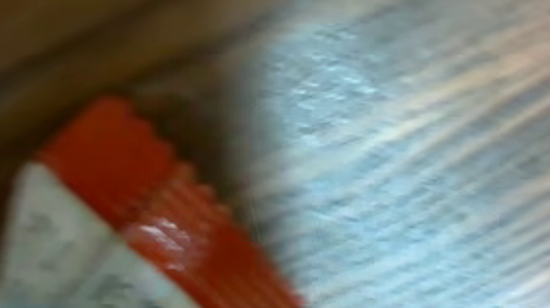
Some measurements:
Compute the depth of point <513, 30> in camera coordinates. [inches] Leave out the unit. 3
Compute the depth of point <363, 47> in camera coordinates. [inches] Leave out the unit. 3
Compute the depth of point <521, 131> in camera coordinates. [inches] Leave out the unit. 3
Compute the depth of point <517, 127> in camera coordinates. [inches] Leave out the unit. 3
Compute the depth of point <396, 250> in camera coordinates. [inches] Leave out the unit. 4
Please estimate how far point <363, 47> lies from point <141, 14>. [inches] Leave out the unit. 1
Work out how far point <396, 250> is from point <4, 88>. [inches] Leave out the unit. 2
